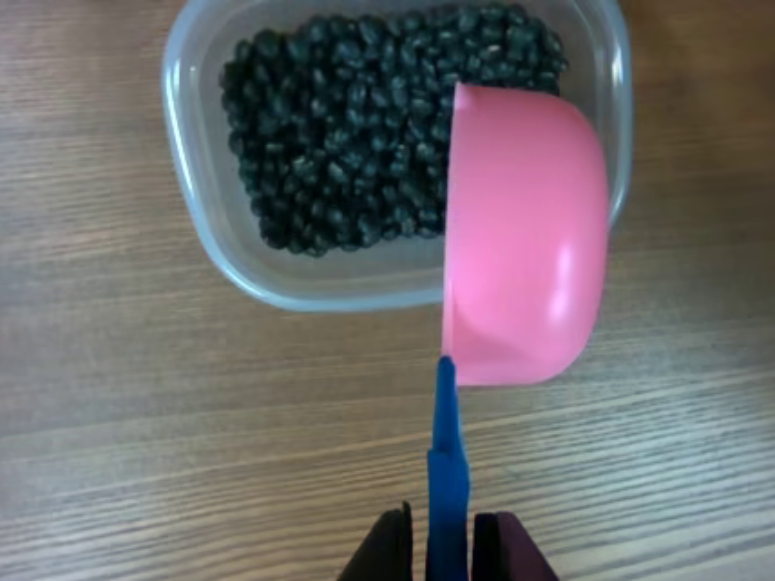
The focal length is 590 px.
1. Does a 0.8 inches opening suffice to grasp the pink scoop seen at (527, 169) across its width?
No.
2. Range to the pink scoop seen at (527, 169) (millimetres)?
147 millimetres.
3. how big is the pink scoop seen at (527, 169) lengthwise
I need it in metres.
0.077 metres.
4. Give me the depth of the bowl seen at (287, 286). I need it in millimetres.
215 millimetres.
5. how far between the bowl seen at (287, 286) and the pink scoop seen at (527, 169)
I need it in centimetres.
10.8 centimetres.
